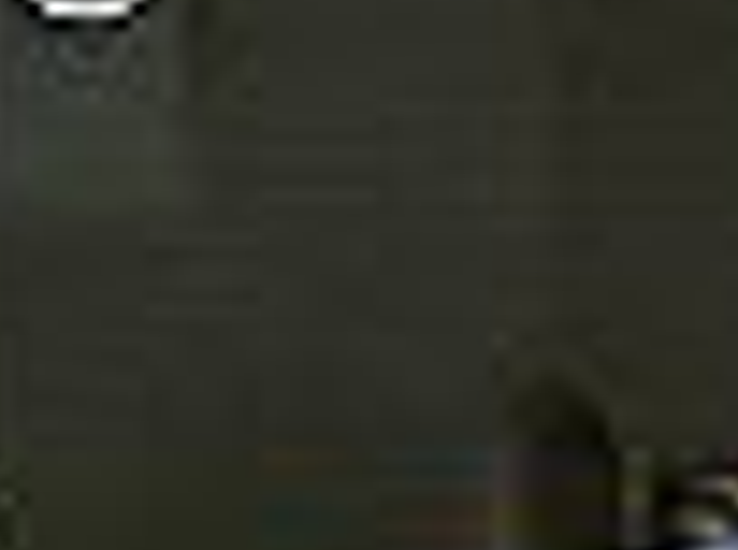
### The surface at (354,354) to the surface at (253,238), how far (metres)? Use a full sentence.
The surface at (354,354) and the surface at (253,238) sit about 0.052 metres from each other.

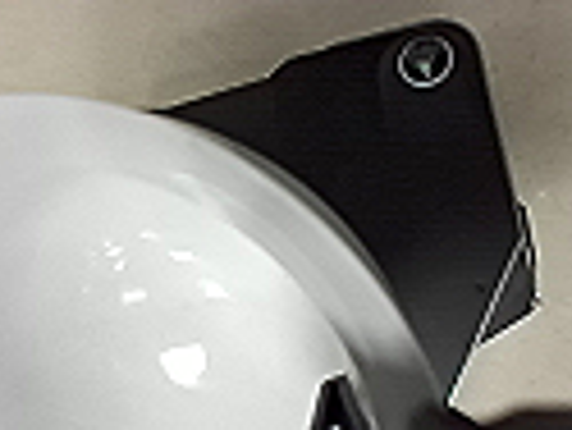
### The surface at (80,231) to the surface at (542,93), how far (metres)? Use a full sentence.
The surface at (80,231) and the surface at (542,93) sit about 0.681 metres from each other.

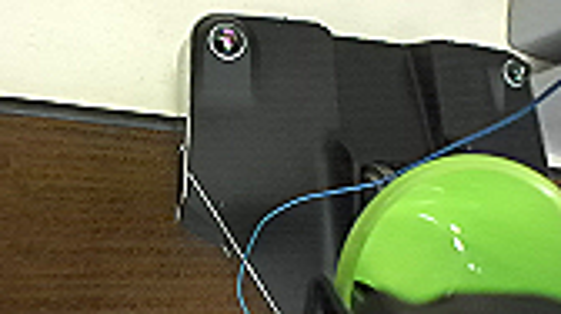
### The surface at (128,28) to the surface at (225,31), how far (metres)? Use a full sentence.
The surface at (128,28) and the surface at (225,31) sit about 0.391 metres from each other.

